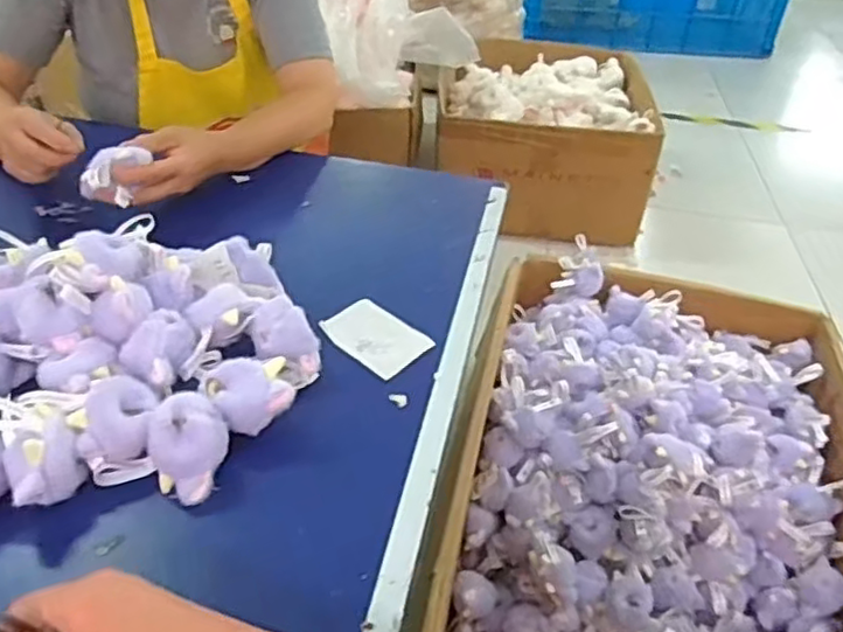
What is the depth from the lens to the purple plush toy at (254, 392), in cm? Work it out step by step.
Opposite edges: (221, 362), (272, 422)
Physical size across the view ≈ 5.6 cm
Apparent size = √((272 − 221)² + (422 − 362)²) = 79 px
Focal length ≈ 730 px
Depth = focal length × physical size ÷ apparent size = 730 × 5.6 ÷ 79 = 51.7 cm
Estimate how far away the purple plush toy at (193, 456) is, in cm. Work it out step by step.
Opposite edges: (188, 391), (188, 506)
Physical size across the view ≈ 7.6 cm
Apparent size = 506 − 391 = 115 px
Depth = focal length × physical size ÷ apparent size = 730 × 7.6 ÷ 115 = 48.2 cm
